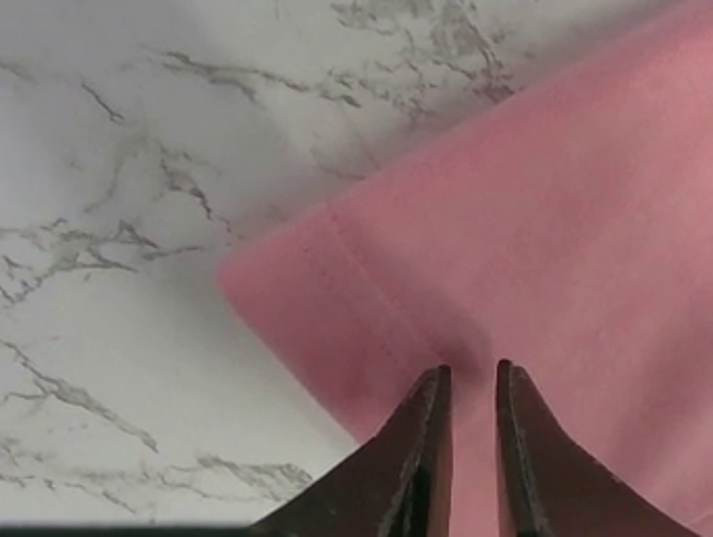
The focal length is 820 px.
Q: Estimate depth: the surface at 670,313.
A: 16.2 cm
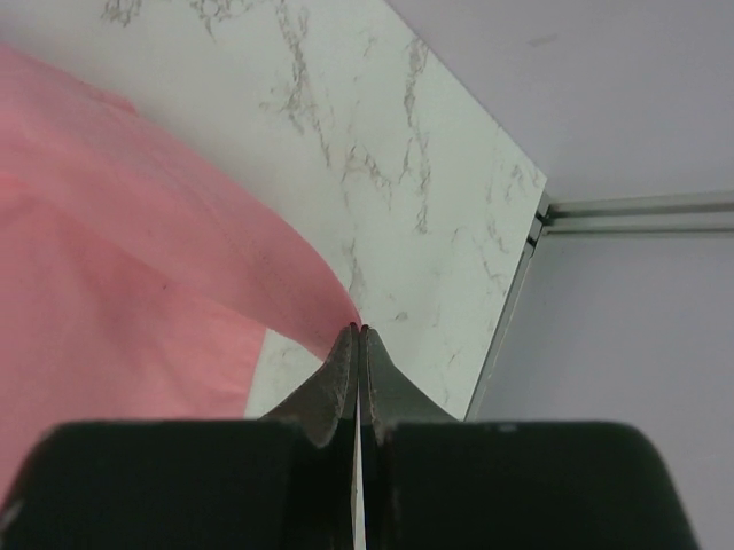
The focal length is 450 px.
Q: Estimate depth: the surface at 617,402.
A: 38.2 cm
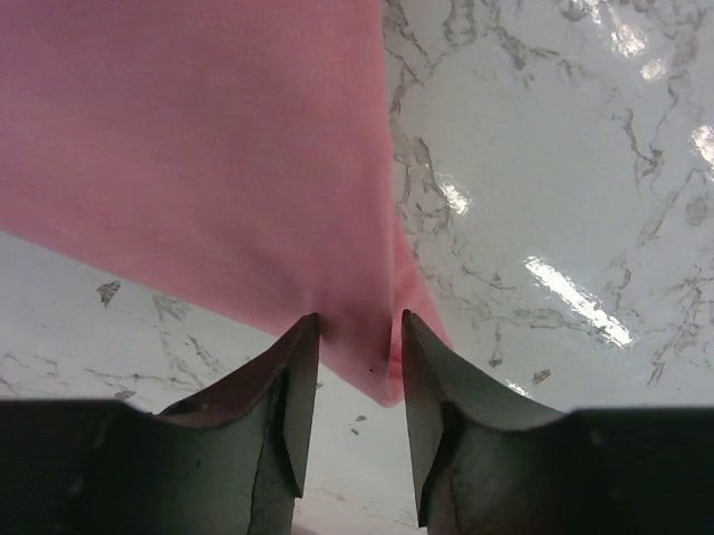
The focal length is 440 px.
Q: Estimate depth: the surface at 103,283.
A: 16.0 cm
